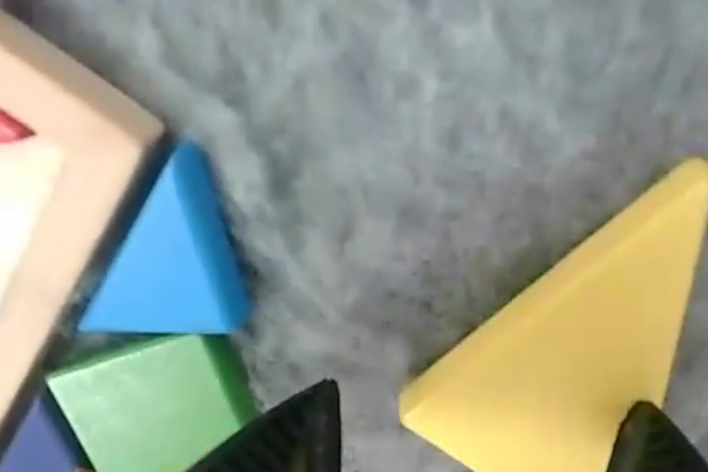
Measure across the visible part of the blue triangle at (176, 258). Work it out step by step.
True size ≈ 2.3 cm
Edges: (128, 232), (247, 297)
Size in the image = √((247 - 128)² + (297 - 232)²) = 136 px
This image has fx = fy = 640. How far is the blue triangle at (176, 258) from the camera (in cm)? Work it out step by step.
Depth = focal length × true size / size in the image = 640 × 2.3 / 136 = 10.8 cm
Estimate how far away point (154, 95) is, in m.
0.102
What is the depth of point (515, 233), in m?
0.109
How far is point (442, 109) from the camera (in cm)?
9.9
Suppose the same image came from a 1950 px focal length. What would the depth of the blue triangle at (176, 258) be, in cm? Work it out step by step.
Depth = focal length × true size / size in the image = 1950 × 2.3 / 136 = 33.0 cm
